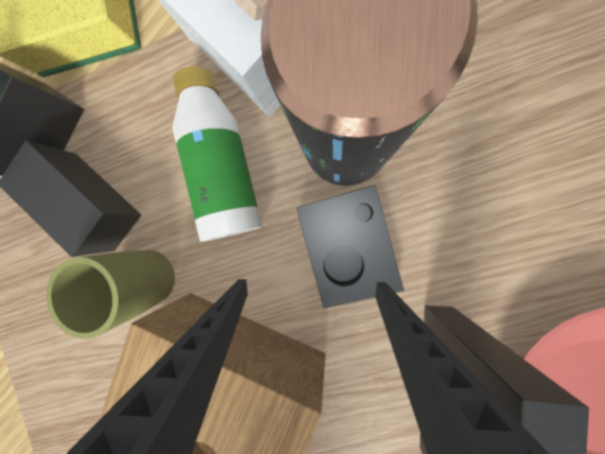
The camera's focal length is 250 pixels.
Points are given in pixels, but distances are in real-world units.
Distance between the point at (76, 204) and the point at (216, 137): 0.123 m
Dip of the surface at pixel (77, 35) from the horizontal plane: 90°
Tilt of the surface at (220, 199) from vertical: 71°
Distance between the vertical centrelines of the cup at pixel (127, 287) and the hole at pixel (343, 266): 0.171 m
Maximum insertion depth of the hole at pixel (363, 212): 0.013 m
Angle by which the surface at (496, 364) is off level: 90°
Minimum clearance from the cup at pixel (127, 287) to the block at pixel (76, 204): 0.014 m
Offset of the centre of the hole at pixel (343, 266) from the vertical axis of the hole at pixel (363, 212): 0.041 m
